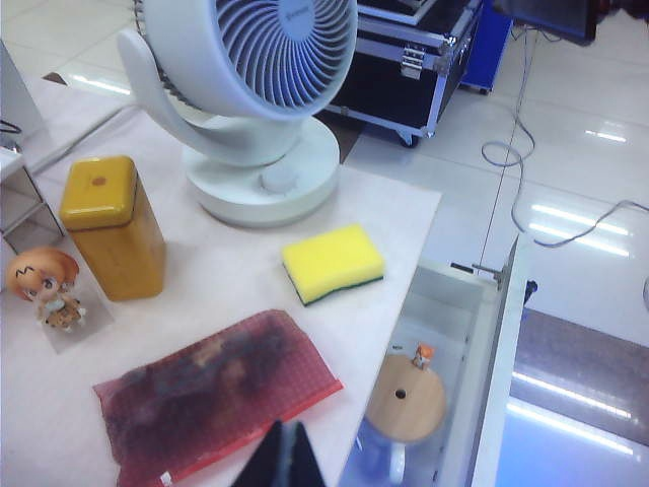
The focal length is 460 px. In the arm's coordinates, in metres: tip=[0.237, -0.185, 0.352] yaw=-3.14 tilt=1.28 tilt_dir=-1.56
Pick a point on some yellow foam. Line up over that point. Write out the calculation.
Yellow foam: at (328, 263)
Going straight down, the gripper lands: below the picture
Gap right in the picture ≈ -0.008 m
Gap up in the picture ≈ 0.306 m
Picture right, in the arm's axes = (cos(yaw), sin(yaw)) = (cos(-3.14), sin(-3.14)) = (-1.000, -0.002)
Picture up, in the arm's axes = (-sin(yaw), cos(yaw)) = (0.002, -1.000)
Move = gap right * picture right + gap up * picture up = -0.008 * (-1.000, -0.002) + 0.306 * (0.002, -1.000) = (0.009, -0.306) m
Goal = tip + move = (0.237, -0.185) + (0.009, -0.306) = (0.246, -0.491) m
Length of the move = sqrt(0.009^2 + (-0.306)^2) = 0.306 m
Already lined up (within 0.02 m)? 0.306 >= 0.02, so no
